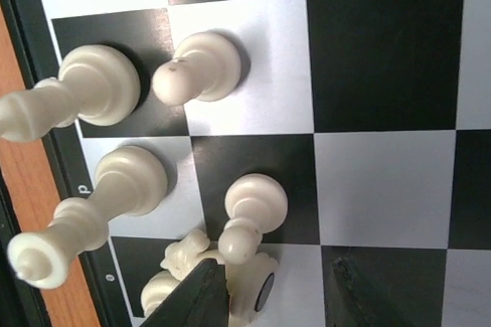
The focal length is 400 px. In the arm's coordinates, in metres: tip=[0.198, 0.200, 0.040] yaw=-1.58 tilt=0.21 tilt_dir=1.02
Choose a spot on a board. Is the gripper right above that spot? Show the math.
Board: at (411, 33)
Where the gripper would land: (285, 247)
Offset right in the picture ≈ 0.025 m
Offset up in the picture ≈ 0.056 m
Picture right, in the arm's axes = (cos(yaw), sin(yaw)) = (cos(-1.58), sin(-1.58)) = (-0.009, -1.000)
Picture up, in the arm's axes = (-sin(yaw), cos(yaw)) = (1.000, -0.009)
Move = offset right × picture right + offset up × picture up = 0.025 × (-0.009, -1.000) + 0.056 × (1.000, -0.009) = (0.056, -0.026) m
Target = tip + move = (0.198, 0.200) + (0.056, -0.026) = (0.254, 0.174) m
Distance to move = √(0.056² + (-0.026)²) = 0.062 m
Lined up (within 0.02 m)? 0.062 ≥ 0.02, so no
